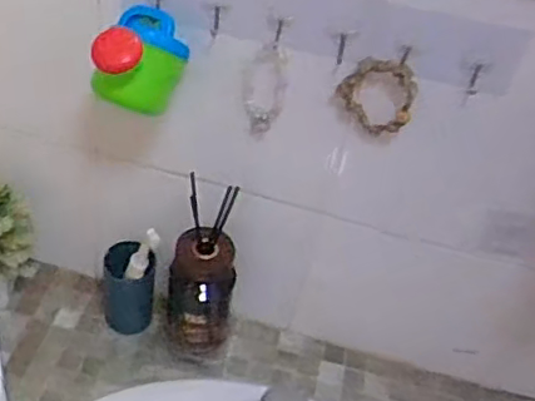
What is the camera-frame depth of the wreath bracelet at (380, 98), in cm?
63.3
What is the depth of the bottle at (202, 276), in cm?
77.1
